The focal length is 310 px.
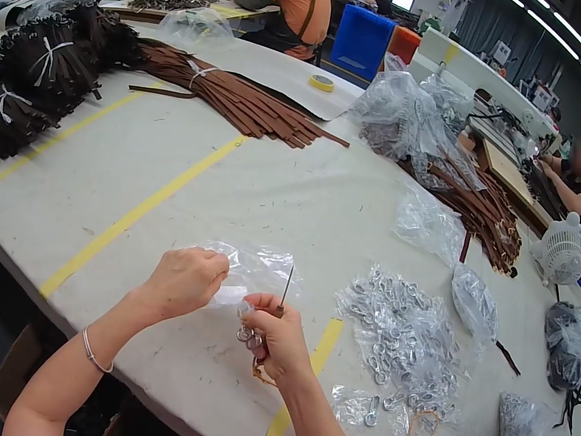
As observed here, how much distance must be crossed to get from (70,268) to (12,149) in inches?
14.35

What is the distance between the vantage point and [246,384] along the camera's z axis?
370 millimetres

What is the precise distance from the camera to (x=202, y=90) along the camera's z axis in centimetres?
77.6

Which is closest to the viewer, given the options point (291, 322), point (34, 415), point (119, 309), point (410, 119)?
point (34, 415)

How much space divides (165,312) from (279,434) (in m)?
0.229

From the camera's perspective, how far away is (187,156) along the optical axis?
0.625 m

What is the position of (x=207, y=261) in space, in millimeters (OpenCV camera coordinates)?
(-88, 47, 321)

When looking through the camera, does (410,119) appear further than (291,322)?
Yes

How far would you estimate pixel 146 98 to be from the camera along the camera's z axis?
73.9 centimetres

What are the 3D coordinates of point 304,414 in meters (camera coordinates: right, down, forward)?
(0.026, 0.210, 0.291)

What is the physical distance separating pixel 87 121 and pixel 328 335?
2.346 ft

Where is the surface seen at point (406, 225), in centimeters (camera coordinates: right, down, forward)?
(26.2, 1.1, 66.1)

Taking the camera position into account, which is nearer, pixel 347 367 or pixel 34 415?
pixel 34 415

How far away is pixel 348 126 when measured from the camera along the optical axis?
904 millimetres

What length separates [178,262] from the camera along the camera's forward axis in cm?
31.4

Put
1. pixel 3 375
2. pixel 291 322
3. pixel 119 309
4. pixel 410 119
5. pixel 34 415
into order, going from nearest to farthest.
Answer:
pixel 34 415 → pixel 119 309 → pixel 291 322 → pixel 3 375 → pixel 410 119

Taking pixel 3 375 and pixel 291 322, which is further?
pixel 3 375

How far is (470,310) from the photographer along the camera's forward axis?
52.6 centimetres

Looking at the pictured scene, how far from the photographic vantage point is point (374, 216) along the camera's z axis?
66.9 cm

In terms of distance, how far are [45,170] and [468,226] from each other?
105.3 centimetres

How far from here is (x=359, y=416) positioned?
38.4 cm

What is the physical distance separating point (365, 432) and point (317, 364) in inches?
5.39

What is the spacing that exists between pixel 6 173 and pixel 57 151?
0.423ft
